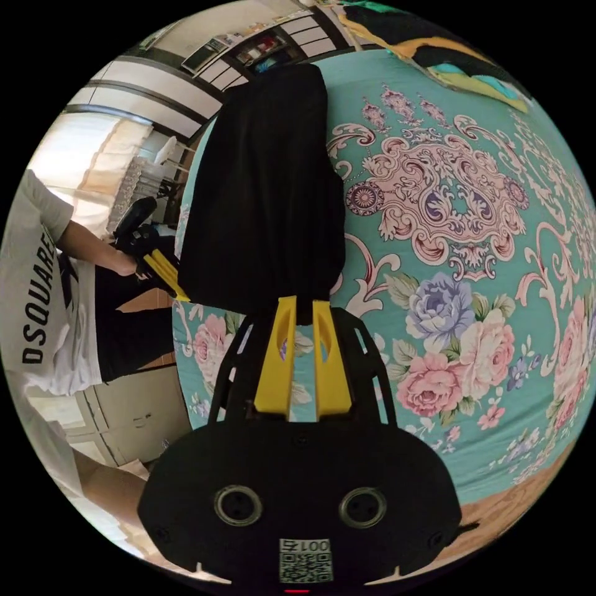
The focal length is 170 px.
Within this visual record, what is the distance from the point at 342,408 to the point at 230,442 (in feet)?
0.14

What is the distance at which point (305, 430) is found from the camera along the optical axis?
1.84 inches

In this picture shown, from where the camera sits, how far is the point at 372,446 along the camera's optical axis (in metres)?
0.04

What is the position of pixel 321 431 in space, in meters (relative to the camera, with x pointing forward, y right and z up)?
(0.047, 0.007, -0.040)

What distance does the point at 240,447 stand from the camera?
4.1cm

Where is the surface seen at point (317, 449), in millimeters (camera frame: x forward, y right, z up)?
(41, 5, -43)

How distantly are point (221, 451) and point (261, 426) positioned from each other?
0.62 inches

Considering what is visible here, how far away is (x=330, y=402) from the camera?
6.1 centimetres

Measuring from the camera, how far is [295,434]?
0.149 ft

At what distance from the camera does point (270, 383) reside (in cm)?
6.8

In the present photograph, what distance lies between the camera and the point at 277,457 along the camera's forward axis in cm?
3.9

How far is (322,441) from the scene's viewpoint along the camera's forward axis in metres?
0.04
